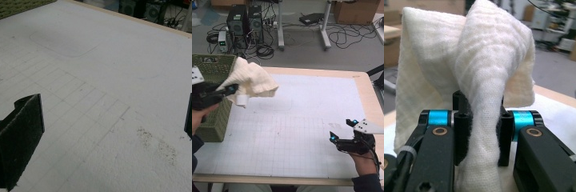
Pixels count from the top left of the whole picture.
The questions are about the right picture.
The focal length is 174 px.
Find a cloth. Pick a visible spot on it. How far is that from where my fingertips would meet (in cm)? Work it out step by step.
Where the fingertips would meet: pixel (473, 107), depth ~ 11.4 cm
Cloth: pixel (478, 72), depth ~ 8.1 cm
Forward = object depth - fingertip depth = 8.1 - 11.4 = -3.3 cm
Right of the fingertips ~ -0.1 cm
Down from the fingertips ~ -1.9 cm
Straight-line distance = sqrt(forward**2 + right**2 + down**2) = sqrt((-3.3)**2 + (-0.1)**2 + (-1.9)**2) = 3.8 cm
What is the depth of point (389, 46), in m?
2.234
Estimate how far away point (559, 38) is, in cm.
334.1
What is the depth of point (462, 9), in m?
3.356
